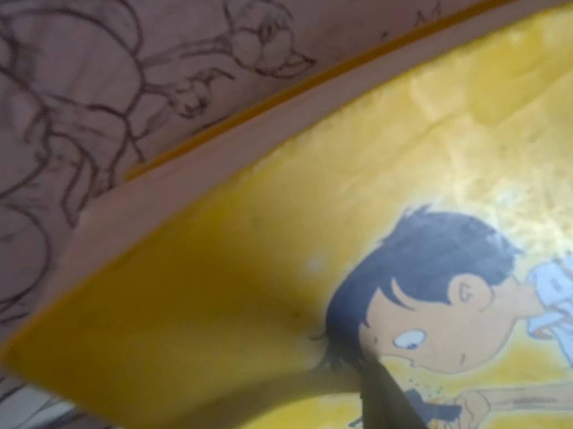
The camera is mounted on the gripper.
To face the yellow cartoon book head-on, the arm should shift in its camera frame up.
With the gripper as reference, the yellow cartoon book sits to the right.
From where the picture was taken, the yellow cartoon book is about 6.8 cm away.
